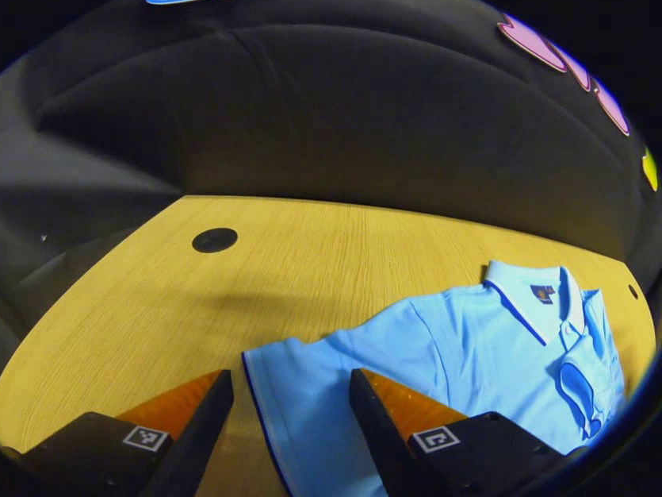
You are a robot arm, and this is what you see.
Question: So how far away from us is the surface at (418, 161) in this picture? Reply in plain English.
Answer: 272 mm, roughly.

Question: Which of the surface at (396, 444) and the surface at (149, 104) is at the greater distance from the camera? Reply in plain English.
Answer: I'd go with the surface at (149, 104).

Question: Is the surface at (495, 189) nearer than 100 mm to the camera or not? Answer yes or no.
Answer: No.

Question: How long would a straight line from the surface at (149, 104) to the surface at (495, 189) be? Reply in plain English.
Answer: roughly 456 mm

Question: Which is farther away in this picture, the surface at (297, 281) or the surface at (248, 176)? Reply in plain English.
Answer: Probably the surface at (248, 176).

Question: In this picture, how far from the camera is the surface at (393, 215)? Reply in plain English.
Answer: The surface at (393, 215) sits about 309 mm away.

